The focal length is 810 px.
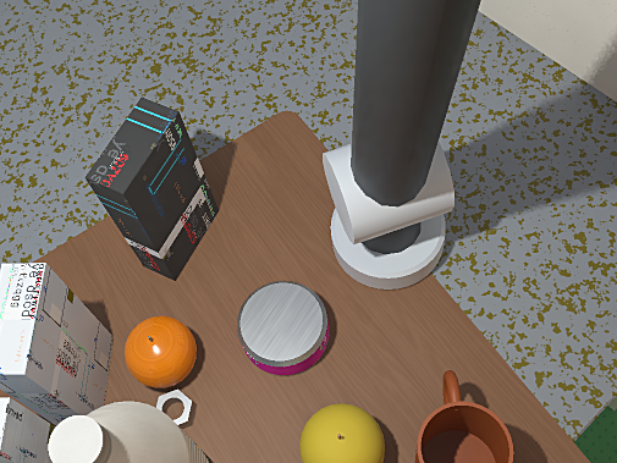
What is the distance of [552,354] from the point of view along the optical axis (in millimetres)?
743

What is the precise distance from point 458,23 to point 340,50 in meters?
0.528

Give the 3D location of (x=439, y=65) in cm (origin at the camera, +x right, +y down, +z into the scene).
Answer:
(7.2, -9.2, 44.7)

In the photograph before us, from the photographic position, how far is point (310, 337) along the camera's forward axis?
2.410 ft

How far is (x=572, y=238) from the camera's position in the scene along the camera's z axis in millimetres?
794

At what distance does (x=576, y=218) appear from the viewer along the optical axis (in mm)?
803

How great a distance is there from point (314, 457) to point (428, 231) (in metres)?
0.242

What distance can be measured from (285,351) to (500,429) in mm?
201

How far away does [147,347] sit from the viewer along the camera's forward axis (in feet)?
2.354

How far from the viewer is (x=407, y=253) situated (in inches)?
30.07

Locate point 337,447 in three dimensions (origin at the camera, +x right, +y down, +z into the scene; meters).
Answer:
(0.024, 0.176, 0.656)

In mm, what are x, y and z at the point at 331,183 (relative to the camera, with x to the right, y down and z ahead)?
(21, -42, 715)

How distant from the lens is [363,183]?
2.129 ft

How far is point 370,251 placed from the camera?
769mm

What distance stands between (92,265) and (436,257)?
1.153 feet

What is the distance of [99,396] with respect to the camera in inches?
29.45
